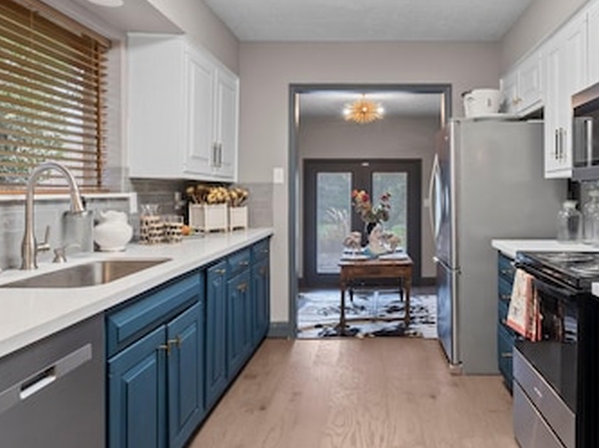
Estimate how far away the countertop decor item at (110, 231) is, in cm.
271.2
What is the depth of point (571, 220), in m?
3.240
